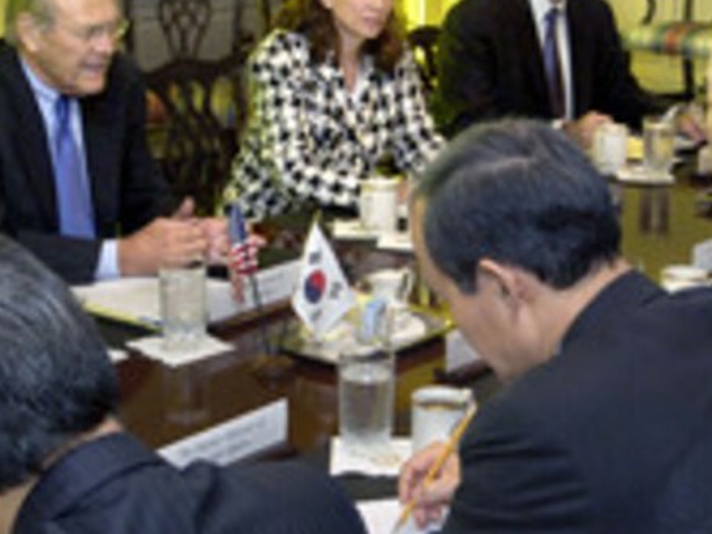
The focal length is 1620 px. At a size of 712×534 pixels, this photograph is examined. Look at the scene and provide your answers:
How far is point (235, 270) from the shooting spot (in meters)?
2.71

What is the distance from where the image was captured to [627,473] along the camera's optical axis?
145cm

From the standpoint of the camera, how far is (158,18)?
6.71 metres

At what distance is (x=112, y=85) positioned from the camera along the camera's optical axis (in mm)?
3340

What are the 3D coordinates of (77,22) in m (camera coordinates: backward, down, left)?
(-3.06, -0.46, 0.53)

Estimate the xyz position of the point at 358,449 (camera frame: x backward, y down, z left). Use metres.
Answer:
(-2.16, 0.24, 0.00)

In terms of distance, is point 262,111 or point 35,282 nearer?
point 35,282

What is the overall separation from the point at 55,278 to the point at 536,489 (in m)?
0.47

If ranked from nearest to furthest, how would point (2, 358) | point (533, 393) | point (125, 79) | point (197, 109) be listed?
point (2, 358)
point (533, 393)
point (125, 79)
point (197, 109)

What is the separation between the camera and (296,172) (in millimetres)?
3655

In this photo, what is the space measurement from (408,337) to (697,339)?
1.06 m

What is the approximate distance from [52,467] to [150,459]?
0.08m

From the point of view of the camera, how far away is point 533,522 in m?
1.48

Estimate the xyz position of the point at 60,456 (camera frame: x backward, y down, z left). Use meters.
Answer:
(-1.26, 0.15, 0.23)

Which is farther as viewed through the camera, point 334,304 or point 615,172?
point 615,172

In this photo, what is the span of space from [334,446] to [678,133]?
6.96ft

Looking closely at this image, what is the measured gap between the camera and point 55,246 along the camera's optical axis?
2.91 meters

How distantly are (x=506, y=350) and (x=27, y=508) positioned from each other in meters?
0.65

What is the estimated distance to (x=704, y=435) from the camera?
1479 millimetres

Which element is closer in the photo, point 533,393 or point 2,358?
point 2,358

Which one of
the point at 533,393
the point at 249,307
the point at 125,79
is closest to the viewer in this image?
the point at 533,393

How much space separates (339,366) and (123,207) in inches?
51.4

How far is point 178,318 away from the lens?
2.53m
